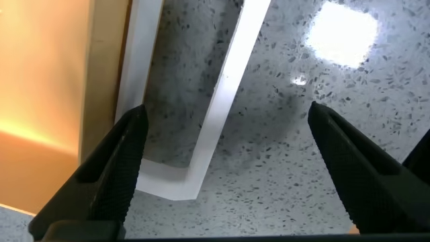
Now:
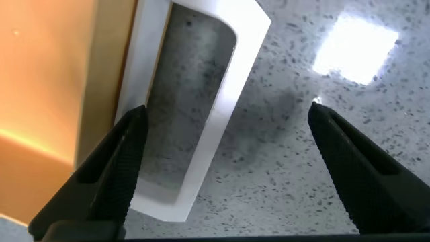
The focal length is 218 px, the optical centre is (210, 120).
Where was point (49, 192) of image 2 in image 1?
out of view
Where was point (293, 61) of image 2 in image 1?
out of view
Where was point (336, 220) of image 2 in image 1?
[277, 175]
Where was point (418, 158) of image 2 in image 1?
[347, 98]
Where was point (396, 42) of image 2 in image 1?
out of view
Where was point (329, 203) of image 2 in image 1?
[267, 156]
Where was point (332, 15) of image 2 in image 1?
out of view
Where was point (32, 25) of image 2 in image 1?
out of view
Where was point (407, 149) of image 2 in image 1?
[336, 88]
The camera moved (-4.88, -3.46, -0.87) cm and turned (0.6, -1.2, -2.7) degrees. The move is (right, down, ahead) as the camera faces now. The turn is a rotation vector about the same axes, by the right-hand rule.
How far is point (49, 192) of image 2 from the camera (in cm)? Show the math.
In image 1: out of view, so can't triangulate
Estimated depth ≈ 15.2 cm
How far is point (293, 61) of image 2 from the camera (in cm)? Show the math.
In image 1: out of view, so can't triangulate
Estimated depth ≈ 13.7 cm
